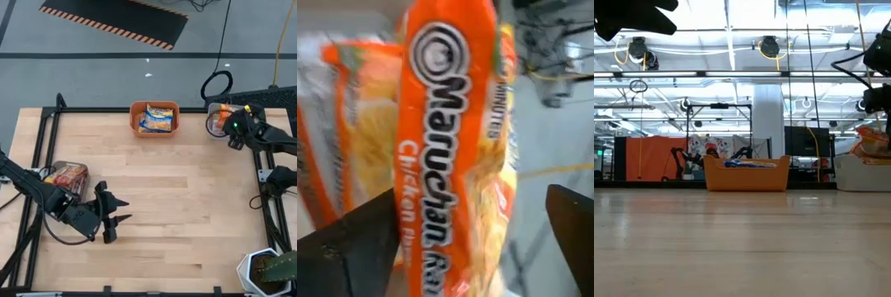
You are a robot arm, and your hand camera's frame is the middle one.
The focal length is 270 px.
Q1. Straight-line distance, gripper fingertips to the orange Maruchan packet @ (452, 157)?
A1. From the fingertips, the distance to the orange Maruchan packet @ (452, 157) comes to 34 mm.

